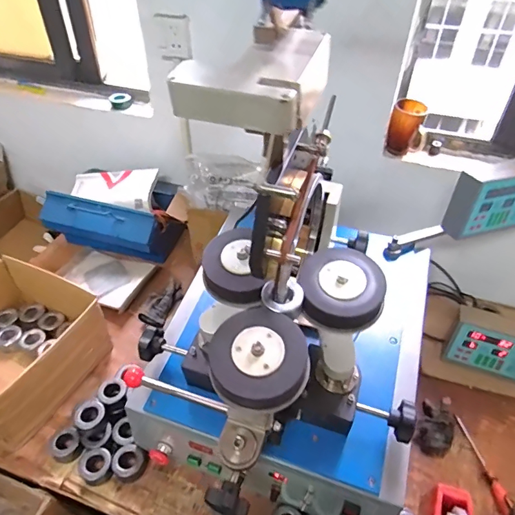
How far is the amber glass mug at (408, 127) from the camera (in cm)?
102.0
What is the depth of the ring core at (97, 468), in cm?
82.6
